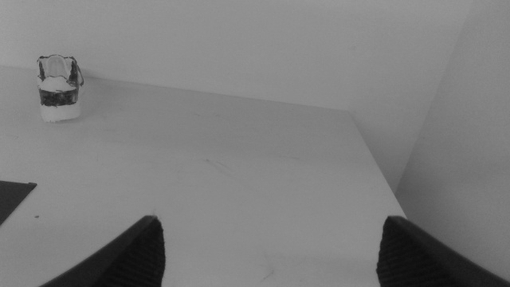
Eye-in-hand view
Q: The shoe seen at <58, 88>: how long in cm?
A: approx. 8.5 centimetres
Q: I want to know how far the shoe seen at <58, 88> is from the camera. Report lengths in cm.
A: approx. 45.8 centimetres
